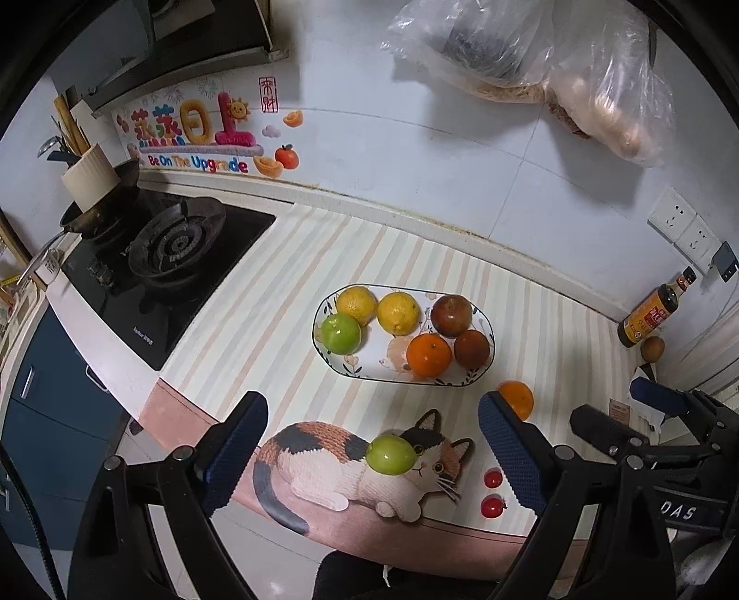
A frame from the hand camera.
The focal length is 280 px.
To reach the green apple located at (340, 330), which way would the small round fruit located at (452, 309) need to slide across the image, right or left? left
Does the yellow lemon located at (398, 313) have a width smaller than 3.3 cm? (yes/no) no
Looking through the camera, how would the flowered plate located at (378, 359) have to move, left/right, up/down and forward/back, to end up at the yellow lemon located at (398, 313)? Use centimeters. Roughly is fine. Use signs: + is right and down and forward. [+3, -7, -2]
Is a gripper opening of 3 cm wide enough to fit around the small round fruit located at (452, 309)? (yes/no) no
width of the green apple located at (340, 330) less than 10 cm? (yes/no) yes
